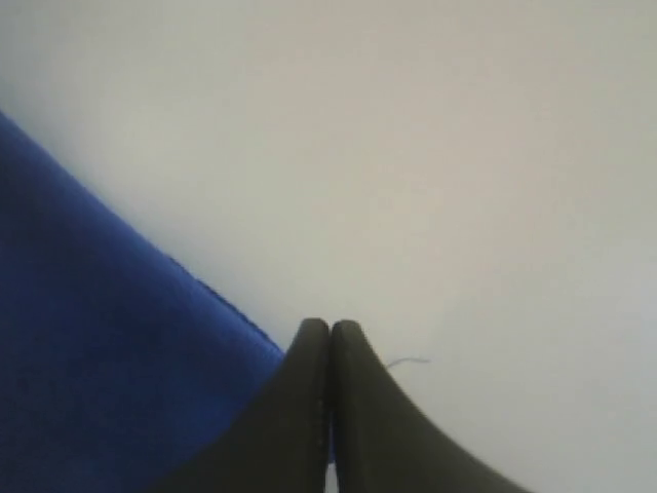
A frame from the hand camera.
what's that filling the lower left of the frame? It's a piece of dark blue fabric.
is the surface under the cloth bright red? No, it's pale off-white.
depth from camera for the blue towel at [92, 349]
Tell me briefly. I'd say 15.8 centimetres.
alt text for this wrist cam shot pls Dark gripper fingers at the edge of a blue cloth on a plain pale surface.
